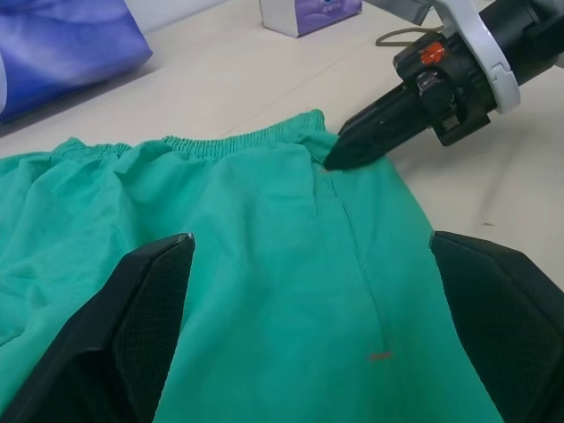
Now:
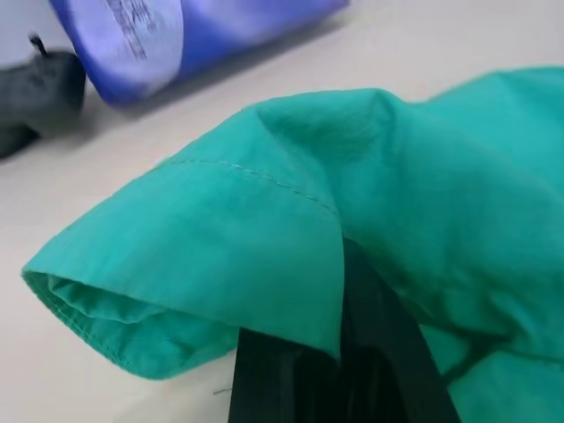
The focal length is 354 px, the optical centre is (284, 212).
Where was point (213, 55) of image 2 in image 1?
[39, 94]
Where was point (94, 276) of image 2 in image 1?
out of view
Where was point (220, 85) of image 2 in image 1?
[51, 117]
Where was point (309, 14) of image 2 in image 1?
[120, 62]
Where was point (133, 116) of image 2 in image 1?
out of view
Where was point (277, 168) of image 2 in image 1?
out of view
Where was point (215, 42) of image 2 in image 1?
[38, 83]
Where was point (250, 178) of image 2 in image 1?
out of view
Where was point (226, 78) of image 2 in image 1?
[56, 112]
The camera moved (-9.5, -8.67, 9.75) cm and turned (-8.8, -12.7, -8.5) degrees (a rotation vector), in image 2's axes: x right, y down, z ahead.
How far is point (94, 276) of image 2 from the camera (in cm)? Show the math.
In image 1: out of view, so can't triangulate
Depth by eye ≈ 6.1 cm
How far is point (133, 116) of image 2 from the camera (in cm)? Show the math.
In image 1: out of view, so can't triangulate
Depth by eye ≈ 32.4 cm
